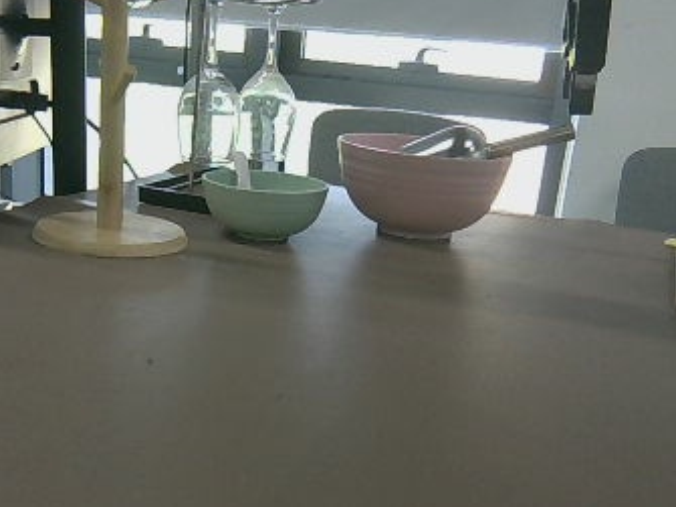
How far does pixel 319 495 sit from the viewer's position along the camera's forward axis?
1.466 ft

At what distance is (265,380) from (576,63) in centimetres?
45.1

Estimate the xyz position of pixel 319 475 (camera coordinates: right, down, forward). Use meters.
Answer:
(-0.009, 0.112, 0.469)

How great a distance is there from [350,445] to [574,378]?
0.215 m

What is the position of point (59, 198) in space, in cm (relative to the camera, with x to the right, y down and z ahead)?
(-32.1, -6.3, 107.5)

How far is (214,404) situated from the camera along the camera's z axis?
541 millimetres

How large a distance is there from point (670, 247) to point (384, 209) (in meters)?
0.362

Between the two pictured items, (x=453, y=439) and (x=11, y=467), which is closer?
(x=11, y=467)

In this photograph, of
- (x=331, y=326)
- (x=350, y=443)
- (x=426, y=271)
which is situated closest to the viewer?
(x=350, y=443)

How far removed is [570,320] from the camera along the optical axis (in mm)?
796

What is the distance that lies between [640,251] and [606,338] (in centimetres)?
39.1

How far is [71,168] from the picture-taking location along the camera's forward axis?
117.1 centimetres

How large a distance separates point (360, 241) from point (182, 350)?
418 mm

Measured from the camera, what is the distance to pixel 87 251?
855mm

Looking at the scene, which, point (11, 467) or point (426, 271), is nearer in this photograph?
point (11, 467)

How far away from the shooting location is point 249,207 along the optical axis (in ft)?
3.116

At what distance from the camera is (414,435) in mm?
530

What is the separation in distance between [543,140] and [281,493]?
708 mm

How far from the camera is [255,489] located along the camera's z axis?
446 millimetres

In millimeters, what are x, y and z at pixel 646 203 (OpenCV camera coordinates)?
(704, -112, 2224)

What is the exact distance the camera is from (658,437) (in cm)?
56.8

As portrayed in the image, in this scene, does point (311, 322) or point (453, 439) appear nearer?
point (453, 439)

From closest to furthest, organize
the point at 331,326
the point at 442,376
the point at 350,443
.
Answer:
the point at 350,443 → the point at 442,376 → the point at 331,326
